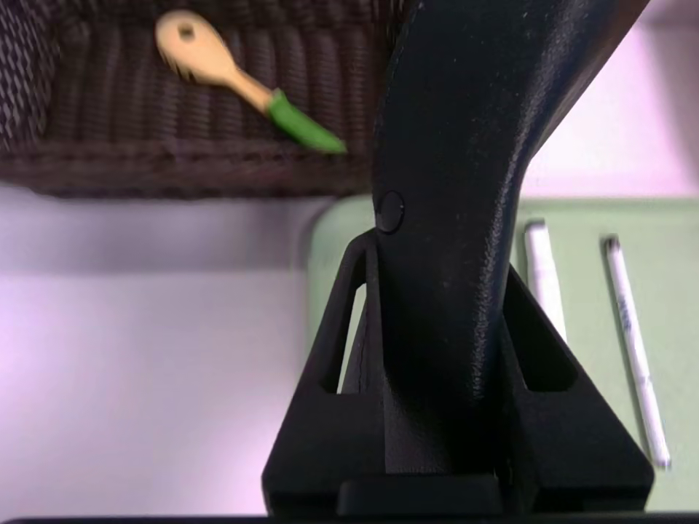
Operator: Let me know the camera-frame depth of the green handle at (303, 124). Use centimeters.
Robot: The green handle at (303, 124) sits 31.3 cm from the camera.
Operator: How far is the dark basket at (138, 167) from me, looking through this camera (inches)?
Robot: The depth of the dark basket at (138, 167) is 8.3 in.
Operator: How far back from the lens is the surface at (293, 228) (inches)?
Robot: The surface at (293, 228) is at a depth of 12.1 in.
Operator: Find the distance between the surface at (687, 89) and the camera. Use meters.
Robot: The surface at (687, 89) sits 0.355 m from the camera.
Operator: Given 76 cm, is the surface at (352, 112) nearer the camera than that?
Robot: Yes.
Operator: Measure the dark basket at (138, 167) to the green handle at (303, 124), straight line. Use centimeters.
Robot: Taking depth into account, the dark basket at (138, 167) and the green handle at (303, 124) are 12.9 cm apart.
